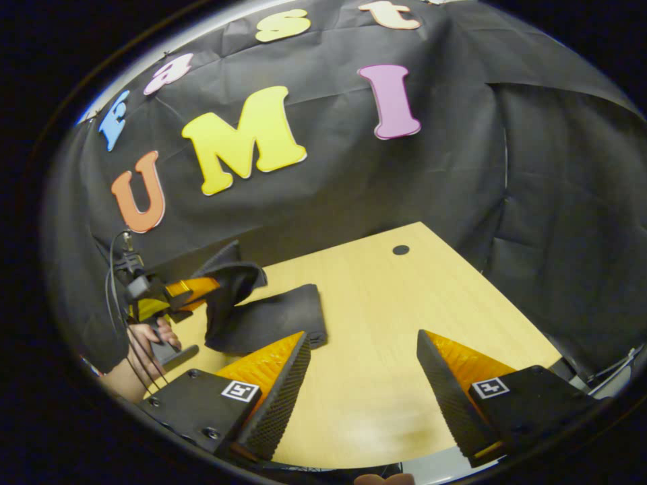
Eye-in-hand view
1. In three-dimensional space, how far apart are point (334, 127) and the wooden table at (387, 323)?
Approximately 23.1 in.
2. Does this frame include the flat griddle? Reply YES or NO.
NO.
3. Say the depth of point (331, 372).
Approximately 13.7 in.
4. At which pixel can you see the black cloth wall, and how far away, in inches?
(536, 201), 19.9 in
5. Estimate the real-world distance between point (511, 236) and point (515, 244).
Approximately 1.9 in.
